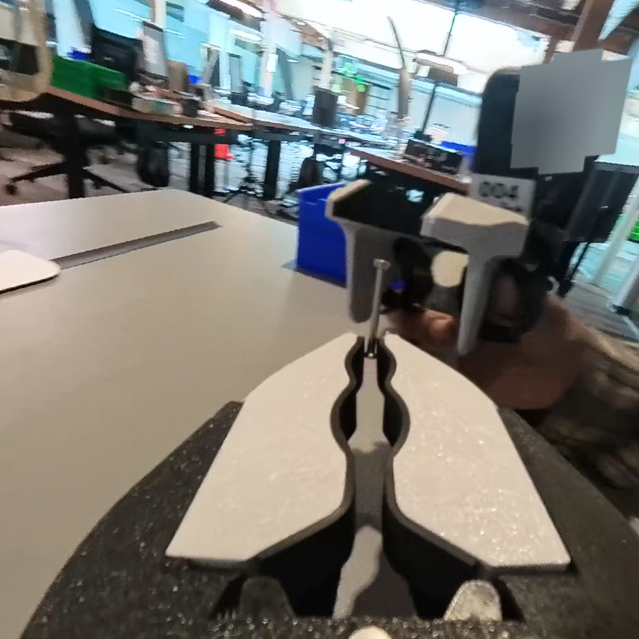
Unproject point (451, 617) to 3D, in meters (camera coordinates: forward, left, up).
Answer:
(0.050, -0.018, -0.041)

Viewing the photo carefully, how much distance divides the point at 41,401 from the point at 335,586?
8.64 inches

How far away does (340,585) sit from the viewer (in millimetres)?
195

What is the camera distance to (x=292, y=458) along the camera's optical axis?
0.08m

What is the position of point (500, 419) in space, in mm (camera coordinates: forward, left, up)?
(85, -41, -22)

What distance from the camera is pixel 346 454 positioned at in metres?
0.08

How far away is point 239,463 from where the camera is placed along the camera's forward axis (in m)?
0.08

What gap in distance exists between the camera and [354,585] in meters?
0.20

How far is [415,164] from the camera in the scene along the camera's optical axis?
1.79 metres

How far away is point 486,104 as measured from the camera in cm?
23.8

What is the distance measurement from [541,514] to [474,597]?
21 millimetres

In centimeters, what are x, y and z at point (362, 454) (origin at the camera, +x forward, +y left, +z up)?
(28.7, -3.3, -9.9)

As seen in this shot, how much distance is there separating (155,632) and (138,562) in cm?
1.2

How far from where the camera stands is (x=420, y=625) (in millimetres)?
46

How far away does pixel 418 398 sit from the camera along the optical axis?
9.3cm

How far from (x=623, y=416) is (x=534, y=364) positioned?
0.269 ft
